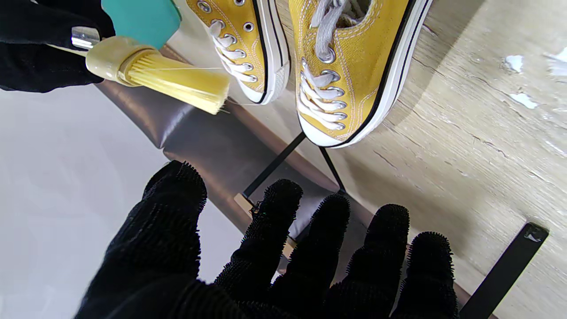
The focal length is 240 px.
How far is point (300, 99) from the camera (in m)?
0.208
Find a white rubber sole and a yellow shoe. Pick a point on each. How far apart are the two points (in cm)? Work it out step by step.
White rubber sole: pixel (406, 45), depth ≈ 13.6 cm
Yellow shoe: pixel (241, 21), depth ≈ 20.2 cm
Difference in the image plane ≈ 11.6 cm
Depth difference = 20.2 - 13.6 = 6.6 cm
Straight-line distance = sqrt(difference in the image plane^2 + depth difference^2) = sqrt(11.6^2 + 6.6^2) = 13.3 cm
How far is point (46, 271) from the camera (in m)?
0.515
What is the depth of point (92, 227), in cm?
54.9
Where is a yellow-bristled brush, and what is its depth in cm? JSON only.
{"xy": [126, 62], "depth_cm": 15.5}
